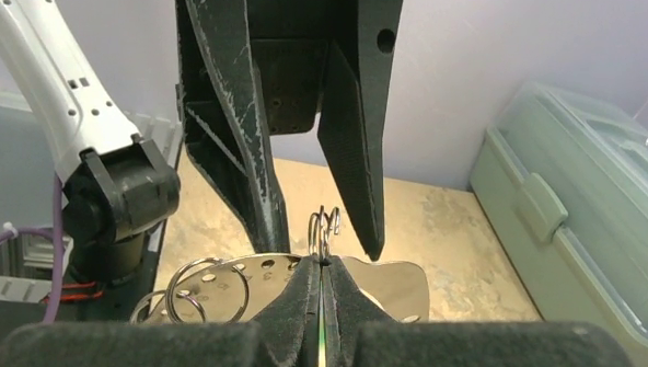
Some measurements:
extra camera distance the spot at pixel (444,183) compared to the spot at pixel (234,205)	67.9 cm
the spot at pixel (311,31) depth from viewpoint	18.6 cm
far object the spot at pixel (576,202) vs the spot at pixel (53,84)	the spot at pixel (576,202)
